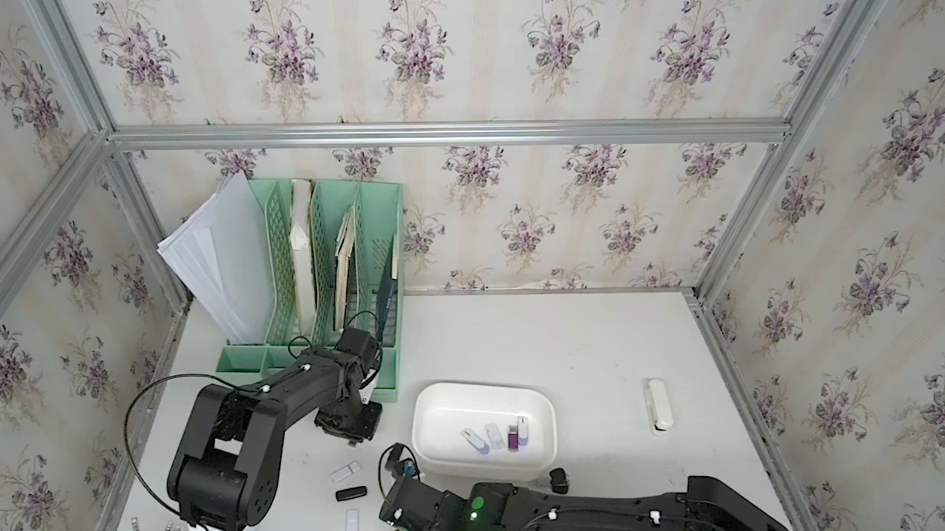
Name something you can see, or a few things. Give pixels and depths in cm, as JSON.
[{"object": "white silver usb drive", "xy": [319, 506], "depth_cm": 91.3}, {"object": "white paper stack", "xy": [224, 252], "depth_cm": 96.6}, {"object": "white eraser stick", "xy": [660, 410], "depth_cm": 100.5}, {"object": "white book in organizer", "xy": [301, 221], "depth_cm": 96.6}, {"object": "aluminium frame rail", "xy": [769, 130], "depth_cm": 96.8}, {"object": "green desk file organizer", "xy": [331, 259], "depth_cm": 100.1}]
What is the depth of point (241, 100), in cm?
93.7
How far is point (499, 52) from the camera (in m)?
0.892
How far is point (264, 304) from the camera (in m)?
1.083
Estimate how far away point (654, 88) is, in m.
0.942
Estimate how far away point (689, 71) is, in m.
0.921
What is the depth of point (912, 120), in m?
0.767
